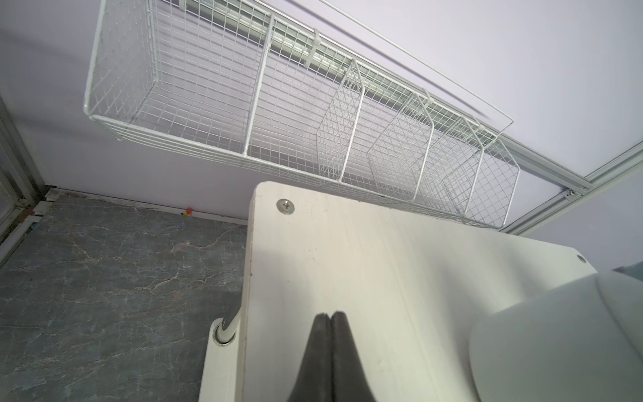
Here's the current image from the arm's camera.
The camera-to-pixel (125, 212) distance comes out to 43 centimeters.
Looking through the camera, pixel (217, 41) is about 30 centimeters away.
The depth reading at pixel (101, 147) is 38 centimeters.
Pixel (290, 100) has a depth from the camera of 37 centimeters.
